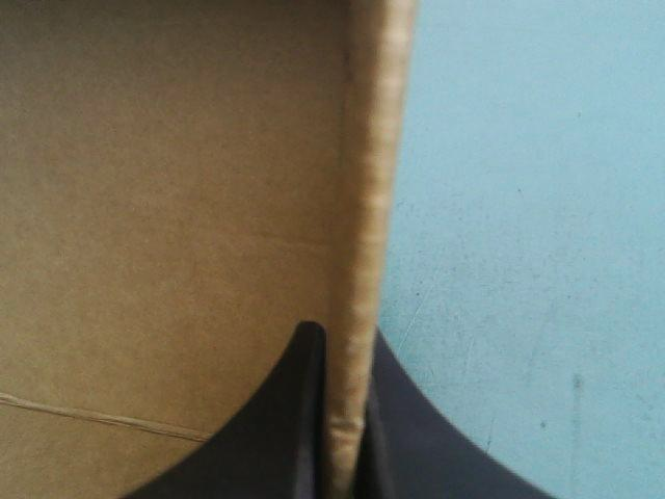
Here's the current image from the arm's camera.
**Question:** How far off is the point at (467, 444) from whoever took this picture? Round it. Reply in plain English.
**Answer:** Judging by eye, the point at (467, 444) is 3 inches from the camera.

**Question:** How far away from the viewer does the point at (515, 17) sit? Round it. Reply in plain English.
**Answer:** Judging by eye, the point at (515, 17) is 18 inches from the camera.

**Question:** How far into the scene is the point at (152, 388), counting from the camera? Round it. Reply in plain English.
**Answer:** The depth of the point at (152, 388) is 8 inches.

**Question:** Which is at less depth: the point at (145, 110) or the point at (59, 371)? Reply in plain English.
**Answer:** Between the point at (145, 110) and the point at (59, 371), the lens is nearest to the point at (145, 110).

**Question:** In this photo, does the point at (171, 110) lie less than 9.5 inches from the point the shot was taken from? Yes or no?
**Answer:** Yes

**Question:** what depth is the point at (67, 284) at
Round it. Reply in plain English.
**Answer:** Along the camera's viewing axis, the point at (67, 284) is 7 inches out.

